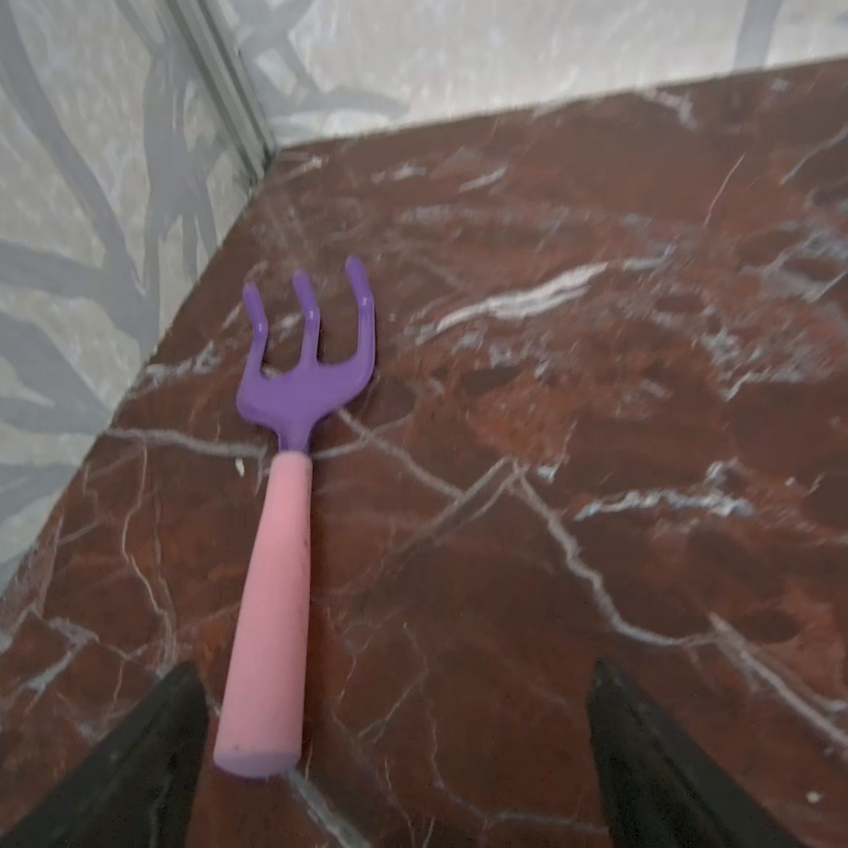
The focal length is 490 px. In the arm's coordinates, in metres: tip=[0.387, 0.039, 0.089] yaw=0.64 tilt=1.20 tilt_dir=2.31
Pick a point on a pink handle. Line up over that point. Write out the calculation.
Pink handle: pixel (273, 580)
Spot straight below the gripper: (447, 755)
Offset right in the image ≈ -0.053 m
Offset up in the image ≈ 0.048 m
Image right, in the arm's axes = (cos(yaw), sin(yaw)) = (cos(0.64), sin(0.64)) = (0.802, 0.597)
Image up, in the arm's axes = (-sin(yaw), cos(yaw)) = (-0.597, 0.802)
Move = offset right * image right + offset up * image up = -0.053 * (0.802, 0.597) + 0.048 * (-0.597, 0.802) = (-0.071, 0.007) m
New position = tip + move = (0.387, 0.039) + (-0.071, 0.007) = (0.316, 0.046) m
Length of the move = sqrt((-0.071)^2 + 0.007^2) = 0.071 m
Lined up to begin with (within 0.02 m)? 0.071 >= 0.02, so no
